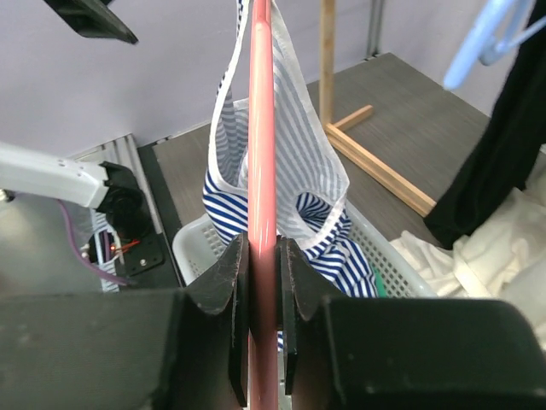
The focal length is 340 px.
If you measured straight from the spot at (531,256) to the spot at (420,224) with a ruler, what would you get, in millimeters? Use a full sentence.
The straight-line distance between the spot at (531,256) and the spot at (420,224) is 186 millimeters.
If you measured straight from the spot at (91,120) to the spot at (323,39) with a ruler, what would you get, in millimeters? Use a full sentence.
The straight-line distance between the spot at (91,120) and the spot at (323,39) is 566 millimeters.
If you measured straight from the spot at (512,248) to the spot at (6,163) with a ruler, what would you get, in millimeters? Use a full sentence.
The straight-line distance between the spot at (512,248) and the spot at (6,163) is 677 millimeters.
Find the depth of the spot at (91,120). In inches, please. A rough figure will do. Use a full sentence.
The depth of the spot at (91,120) is 31 inches.
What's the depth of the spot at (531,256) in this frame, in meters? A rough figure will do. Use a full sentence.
The spot at (531,256) is at a depth of 0.43 meters.
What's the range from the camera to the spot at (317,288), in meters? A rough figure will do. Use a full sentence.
Looking through the camera, the spot at (317,288) is about 0.09 meters away.
